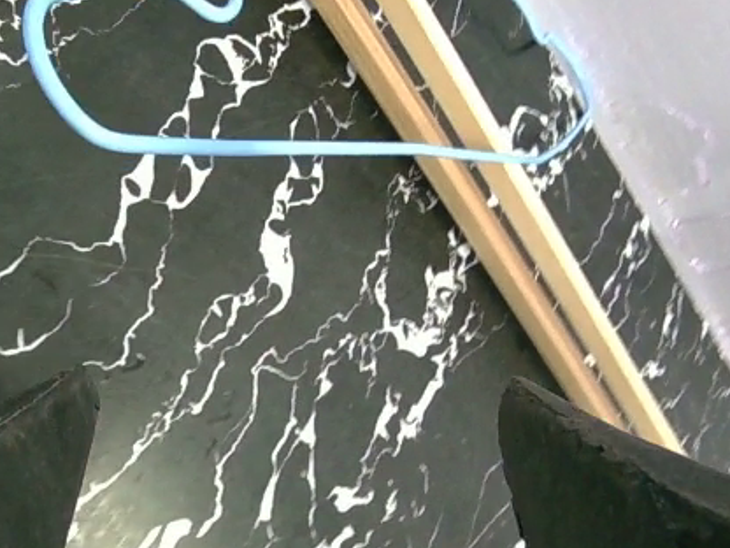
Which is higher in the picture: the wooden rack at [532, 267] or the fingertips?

the wooden rack at [532, 267]

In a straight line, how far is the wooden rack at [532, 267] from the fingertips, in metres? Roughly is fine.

0.22

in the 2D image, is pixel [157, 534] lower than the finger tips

yes

